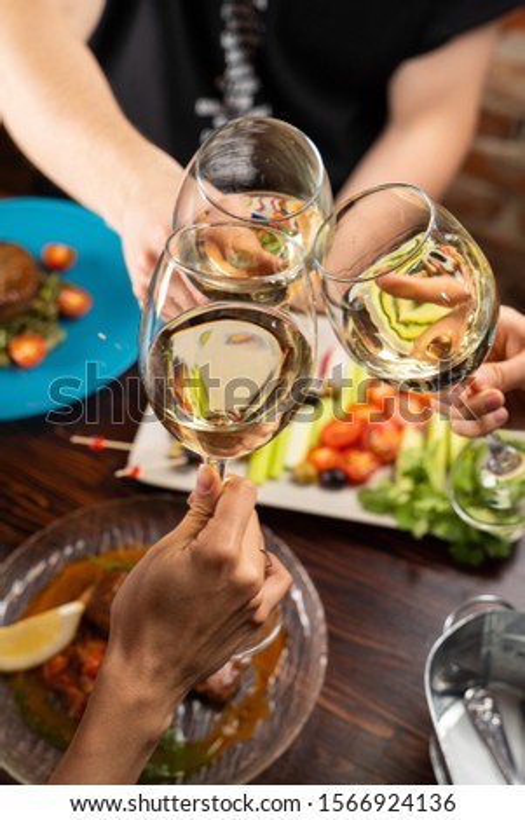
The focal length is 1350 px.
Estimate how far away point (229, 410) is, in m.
0.620
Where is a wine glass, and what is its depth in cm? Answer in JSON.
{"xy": [227, 342], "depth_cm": 63.0}
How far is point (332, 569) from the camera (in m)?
0.789
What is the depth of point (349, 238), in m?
0.639
